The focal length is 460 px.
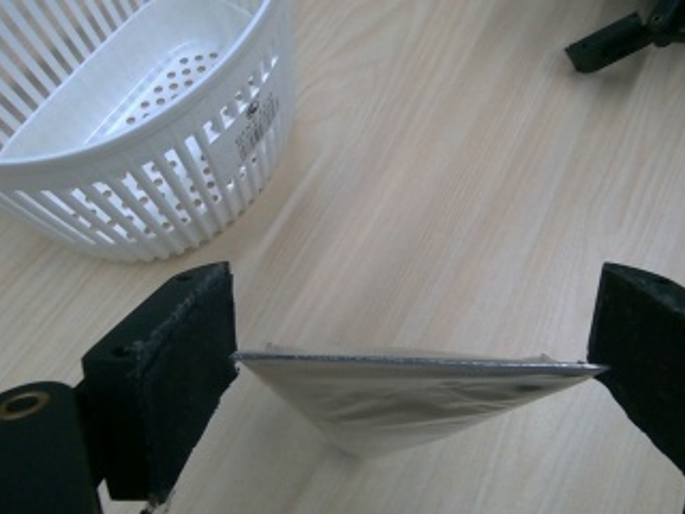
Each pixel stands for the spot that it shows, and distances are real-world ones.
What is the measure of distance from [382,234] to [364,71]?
0.347 feet

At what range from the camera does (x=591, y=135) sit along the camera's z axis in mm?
262

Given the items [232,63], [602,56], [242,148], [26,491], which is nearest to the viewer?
[26,491]

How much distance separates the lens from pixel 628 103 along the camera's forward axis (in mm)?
271

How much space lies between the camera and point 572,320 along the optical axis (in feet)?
0.733

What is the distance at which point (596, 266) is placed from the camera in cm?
23.4

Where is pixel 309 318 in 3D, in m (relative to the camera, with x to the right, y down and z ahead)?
(-0.015, 0.029, 0.223)

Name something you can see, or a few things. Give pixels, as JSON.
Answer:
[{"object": "basket", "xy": [112, 129]}, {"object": "flat silvery pouch", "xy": [412, 390]}]

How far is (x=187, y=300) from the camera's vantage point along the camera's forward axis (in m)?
0.082

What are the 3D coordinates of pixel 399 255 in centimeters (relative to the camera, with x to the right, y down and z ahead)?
(2.9, -0.1, 23.5)

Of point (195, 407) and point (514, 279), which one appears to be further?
point (514, 279)

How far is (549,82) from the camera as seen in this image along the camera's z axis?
0.276 m

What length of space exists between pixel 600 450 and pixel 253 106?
8.32 inches

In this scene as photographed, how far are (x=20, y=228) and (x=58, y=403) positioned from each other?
214 mm

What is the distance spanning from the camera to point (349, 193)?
0.247 metres

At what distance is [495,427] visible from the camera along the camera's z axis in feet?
0.674

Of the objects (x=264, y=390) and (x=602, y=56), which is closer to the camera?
(x=264, y=390)

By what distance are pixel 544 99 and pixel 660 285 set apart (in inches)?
8.87
